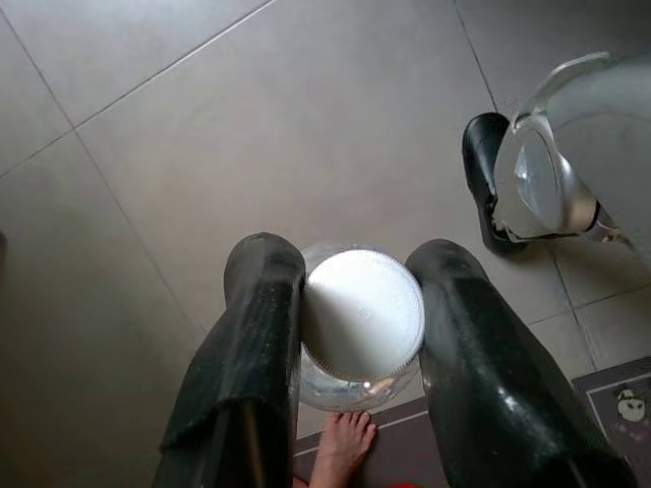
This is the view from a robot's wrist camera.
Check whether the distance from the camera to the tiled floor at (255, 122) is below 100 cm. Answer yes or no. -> Yes
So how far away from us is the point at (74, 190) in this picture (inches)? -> 27 in
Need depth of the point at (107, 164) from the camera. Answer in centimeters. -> 67 cm
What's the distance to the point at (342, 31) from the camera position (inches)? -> 22 in
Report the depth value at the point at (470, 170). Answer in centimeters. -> 53 cm
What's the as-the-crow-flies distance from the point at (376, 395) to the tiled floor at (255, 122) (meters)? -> 0.56 m
